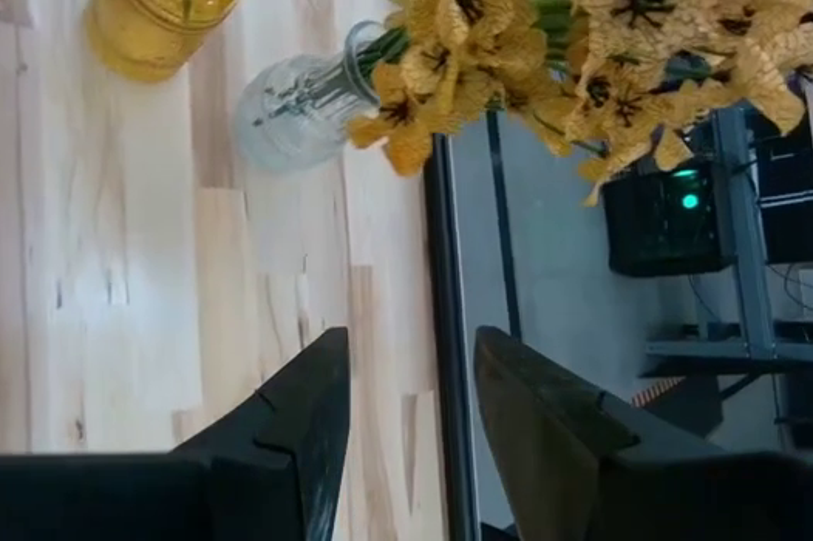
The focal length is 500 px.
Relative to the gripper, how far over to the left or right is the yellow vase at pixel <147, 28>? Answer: 5.1 inches left
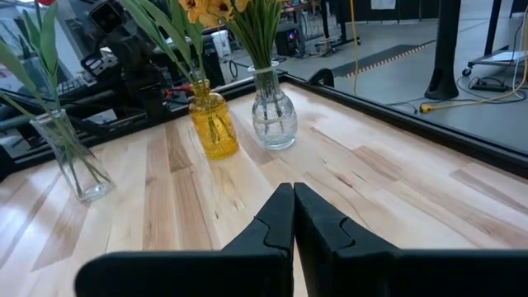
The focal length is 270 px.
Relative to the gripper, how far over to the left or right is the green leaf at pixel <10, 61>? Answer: 12.8 inches left
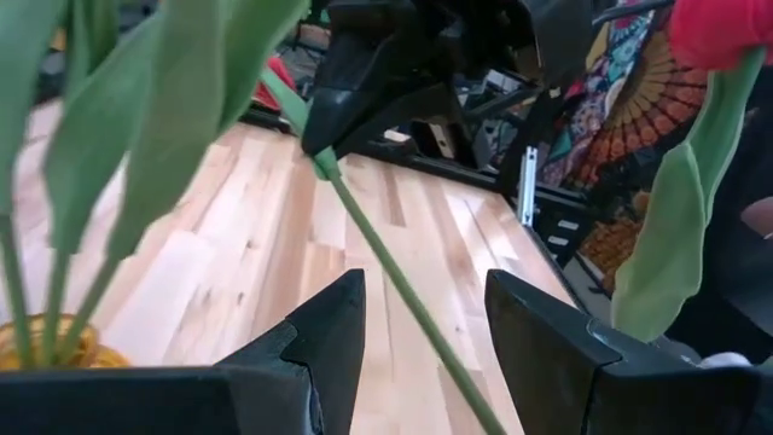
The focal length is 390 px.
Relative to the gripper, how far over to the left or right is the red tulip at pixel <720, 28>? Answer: 2.5 inches right
